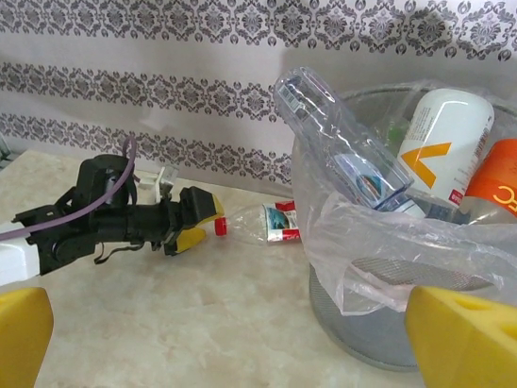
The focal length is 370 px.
If the items were listed from top to bottom as they appear in the image, would the orange bottle at (x=495, y=199) come before the white bottle at (x=451, y=123)?
Answer:
no
If an object at the centre and the white bottle at (x=451, y=123) were listed from right to left, would the white bottle at (x=451, y=123) be listed after or before the centre object?
Answer:
before
Which of the orange bottle at (x=495, y=199) or the white bottle at (x=451, y=123) survives longer if the picture is cropped downward from its top?
Answer:
the orange bottle
